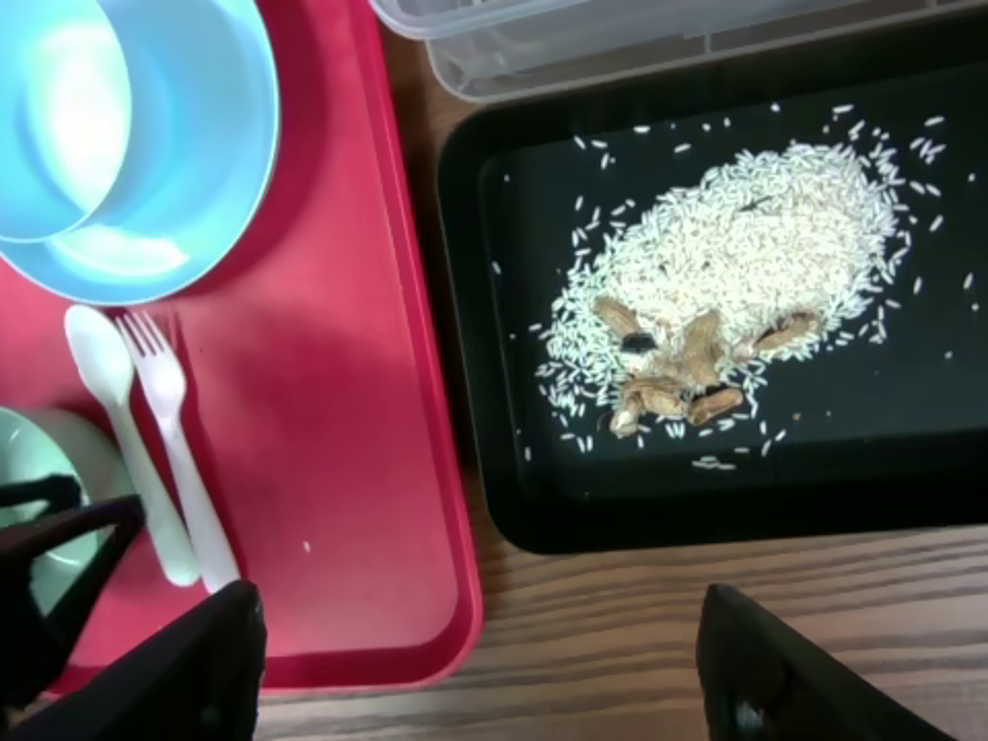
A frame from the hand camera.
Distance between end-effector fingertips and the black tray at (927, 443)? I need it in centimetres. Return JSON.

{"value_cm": 27.3}

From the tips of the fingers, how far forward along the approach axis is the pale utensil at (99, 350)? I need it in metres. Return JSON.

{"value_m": 0.245}

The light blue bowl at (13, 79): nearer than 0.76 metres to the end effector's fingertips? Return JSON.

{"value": true}

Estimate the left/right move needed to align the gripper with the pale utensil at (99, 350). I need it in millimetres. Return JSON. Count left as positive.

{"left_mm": 199}

